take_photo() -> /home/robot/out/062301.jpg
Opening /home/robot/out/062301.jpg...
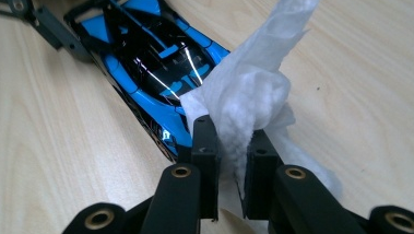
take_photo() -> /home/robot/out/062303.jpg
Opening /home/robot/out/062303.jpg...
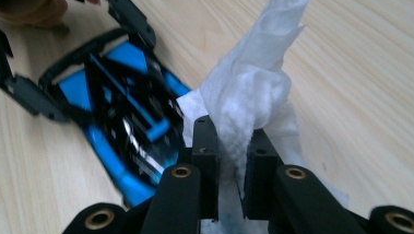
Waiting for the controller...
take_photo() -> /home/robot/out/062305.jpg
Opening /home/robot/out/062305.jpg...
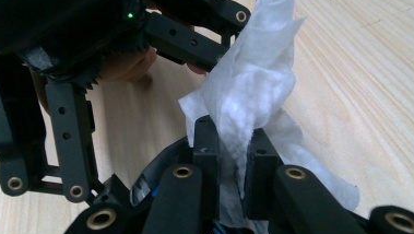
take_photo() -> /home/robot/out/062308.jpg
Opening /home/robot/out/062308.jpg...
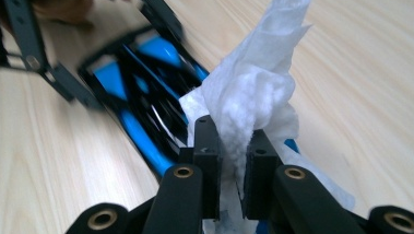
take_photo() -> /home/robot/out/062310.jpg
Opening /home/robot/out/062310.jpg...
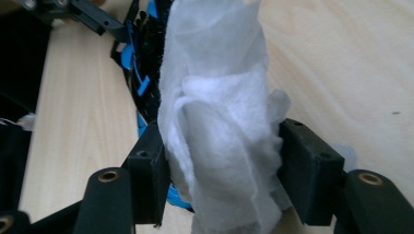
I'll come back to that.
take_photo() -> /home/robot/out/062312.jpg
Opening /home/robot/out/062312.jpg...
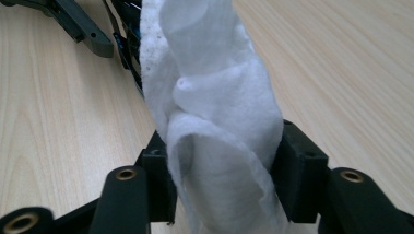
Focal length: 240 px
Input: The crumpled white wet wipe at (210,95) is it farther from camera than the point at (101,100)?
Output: Nope.
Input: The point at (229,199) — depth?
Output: About 7 cm.
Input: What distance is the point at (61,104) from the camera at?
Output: About 18 cm.
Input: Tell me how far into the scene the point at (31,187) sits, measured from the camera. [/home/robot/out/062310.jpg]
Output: About 18 cm.
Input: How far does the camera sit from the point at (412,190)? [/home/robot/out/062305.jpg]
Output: About 12 cm.
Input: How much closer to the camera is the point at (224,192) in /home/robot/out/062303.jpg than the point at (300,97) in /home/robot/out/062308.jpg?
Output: 8 cm.
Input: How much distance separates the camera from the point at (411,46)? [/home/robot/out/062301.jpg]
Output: About 17 cm.
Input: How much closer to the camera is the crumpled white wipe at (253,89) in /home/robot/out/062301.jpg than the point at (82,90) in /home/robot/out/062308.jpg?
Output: 6 cm.
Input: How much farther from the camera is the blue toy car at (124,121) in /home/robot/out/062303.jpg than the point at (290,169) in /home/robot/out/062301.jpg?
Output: 6 cm.
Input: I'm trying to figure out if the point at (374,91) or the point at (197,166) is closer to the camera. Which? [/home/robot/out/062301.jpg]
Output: The point at (197,166).
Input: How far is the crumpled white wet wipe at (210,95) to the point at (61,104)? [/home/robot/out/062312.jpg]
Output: About 16 cm.
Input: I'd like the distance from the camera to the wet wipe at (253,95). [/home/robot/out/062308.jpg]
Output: About 8 cm.
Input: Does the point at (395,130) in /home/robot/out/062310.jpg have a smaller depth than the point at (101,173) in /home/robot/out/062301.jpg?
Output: Yep.
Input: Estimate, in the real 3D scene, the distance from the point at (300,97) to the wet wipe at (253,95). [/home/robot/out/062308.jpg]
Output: About 9 cm.
